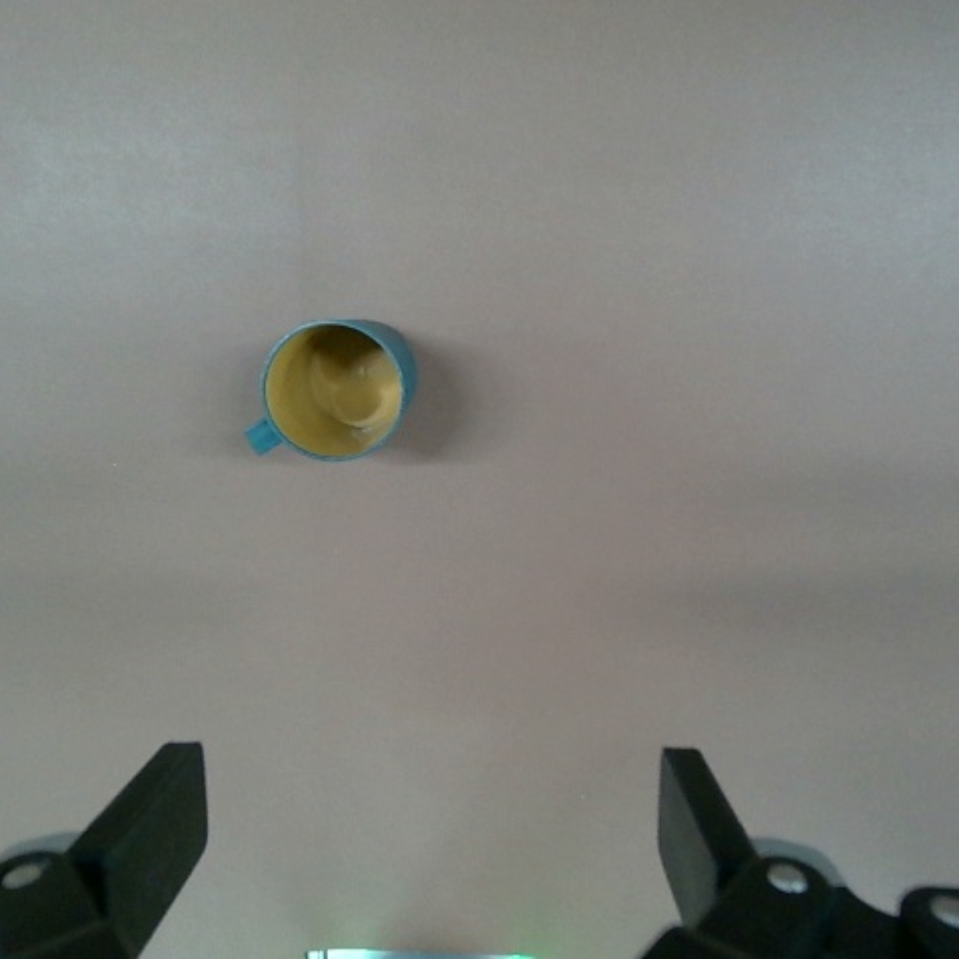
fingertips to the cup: 0.40 metres
